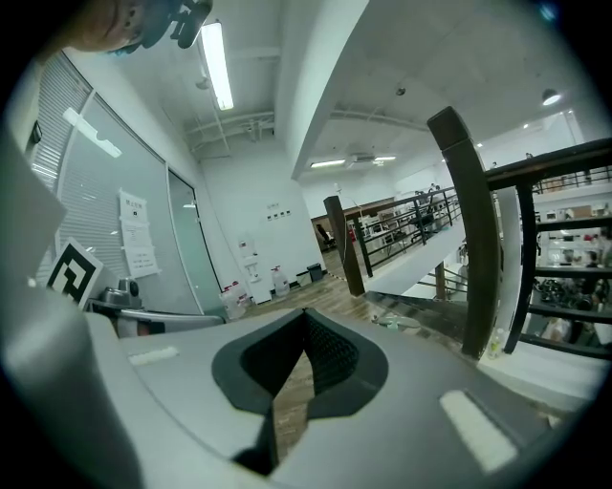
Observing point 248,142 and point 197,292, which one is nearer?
point 197,292

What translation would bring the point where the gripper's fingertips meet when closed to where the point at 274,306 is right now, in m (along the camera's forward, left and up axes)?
(2.040, 0.480, -1.002)

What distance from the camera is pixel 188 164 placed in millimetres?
1949

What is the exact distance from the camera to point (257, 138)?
271.0cm

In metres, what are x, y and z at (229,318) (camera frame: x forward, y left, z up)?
(2.018, 1.243, -1.283)

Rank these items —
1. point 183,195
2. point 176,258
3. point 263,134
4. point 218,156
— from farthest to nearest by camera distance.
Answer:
point 263,134
point 218,156
point 183,195
point 176,258

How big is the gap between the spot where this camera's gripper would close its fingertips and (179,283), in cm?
169.6

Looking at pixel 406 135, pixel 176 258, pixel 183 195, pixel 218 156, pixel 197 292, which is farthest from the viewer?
pixel 406 135

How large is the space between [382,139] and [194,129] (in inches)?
217.35

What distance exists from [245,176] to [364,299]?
2941 mm

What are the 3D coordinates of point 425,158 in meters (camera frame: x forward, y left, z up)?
(4.307, -4.730, 3.242)

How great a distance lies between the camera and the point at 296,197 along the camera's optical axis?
2.876 meters

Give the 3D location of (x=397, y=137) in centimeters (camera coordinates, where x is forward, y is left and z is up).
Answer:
(407.4, -332.5, 373.3)

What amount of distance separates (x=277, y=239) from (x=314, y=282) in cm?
108.0

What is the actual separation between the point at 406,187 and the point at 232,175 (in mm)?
6744

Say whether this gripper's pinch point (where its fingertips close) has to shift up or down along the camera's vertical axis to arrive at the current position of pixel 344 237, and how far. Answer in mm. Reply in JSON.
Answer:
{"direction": "up", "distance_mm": 81}

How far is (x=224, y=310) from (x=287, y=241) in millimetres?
1709

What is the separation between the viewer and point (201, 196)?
232.7cm

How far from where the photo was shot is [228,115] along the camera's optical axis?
1961mm

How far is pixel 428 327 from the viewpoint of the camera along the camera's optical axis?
0.788 m

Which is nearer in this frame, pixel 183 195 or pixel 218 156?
pixel 183 195

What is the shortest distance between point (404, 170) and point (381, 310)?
7030 millimetres

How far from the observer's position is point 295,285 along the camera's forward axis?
2.761 metres

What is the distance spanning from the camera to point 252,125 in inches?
87.89

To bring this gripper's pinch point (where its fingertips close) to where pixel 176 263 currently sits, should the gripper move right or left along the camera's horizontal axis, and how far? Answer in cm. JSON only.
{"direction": "left", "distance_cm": 134.2}

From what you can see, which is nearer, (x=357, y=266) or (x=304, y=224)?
(x=357, y=266)

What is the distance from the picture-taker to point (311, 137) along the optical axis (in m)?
1.667
